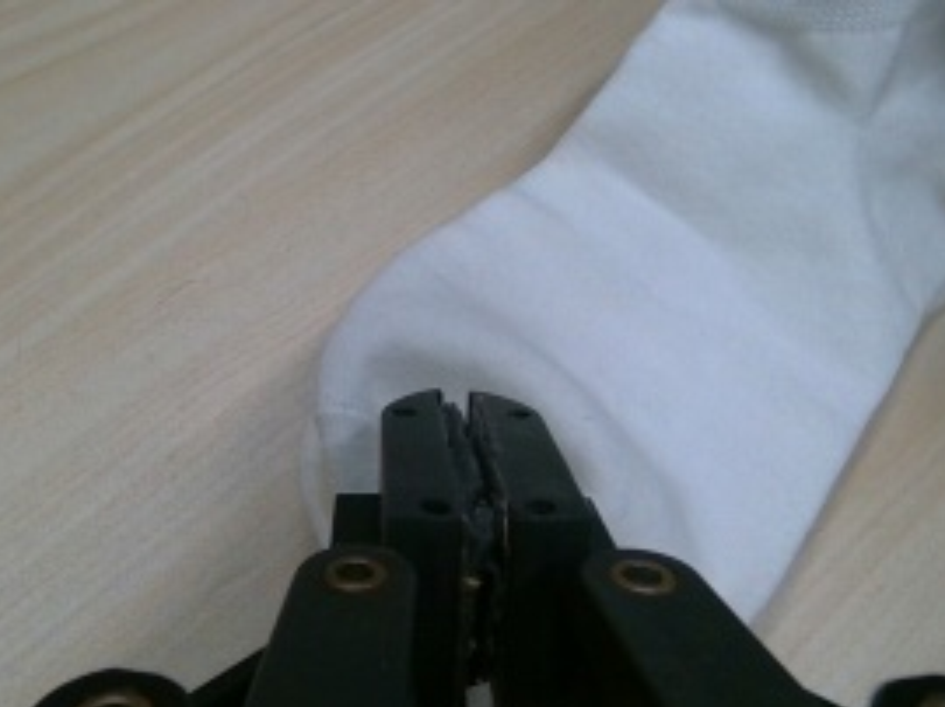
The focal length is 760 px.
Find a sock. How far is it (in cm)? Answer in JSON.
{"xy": [684, 292], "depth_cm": 14.6}
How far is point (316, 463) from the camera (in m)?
0.137
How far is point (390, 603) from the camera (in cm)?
6.7
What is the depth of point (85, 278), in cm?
15.6
